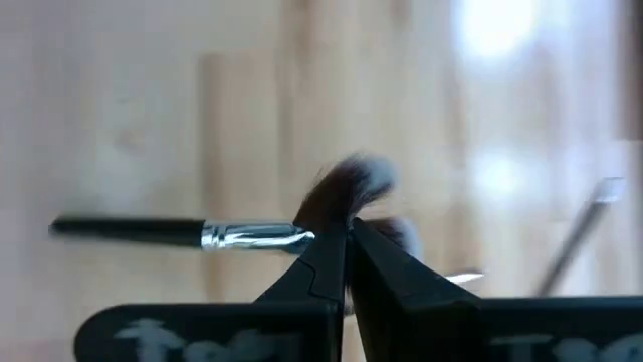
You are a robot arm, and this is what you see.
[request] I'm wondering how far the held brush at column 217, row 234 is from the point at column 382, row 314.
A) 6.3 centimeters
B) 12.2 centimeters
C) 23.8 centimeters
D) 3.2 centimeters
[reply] B)
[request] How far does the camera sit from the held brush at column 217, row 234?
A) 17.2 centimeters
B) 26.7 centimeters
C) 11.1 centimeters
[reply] A)
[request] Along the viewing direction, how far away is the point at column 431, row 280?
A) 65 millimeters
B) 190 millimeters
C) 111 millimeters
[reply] A)
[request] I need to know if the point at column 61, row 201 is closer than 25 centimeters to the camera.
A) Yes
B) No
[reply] A)
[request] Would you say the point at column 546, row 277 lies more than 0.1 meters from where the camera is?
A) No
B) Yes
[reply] B)
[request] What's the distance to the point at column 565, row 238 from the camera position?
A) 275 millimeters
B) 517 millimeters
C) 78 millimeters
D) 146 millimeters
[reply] A)
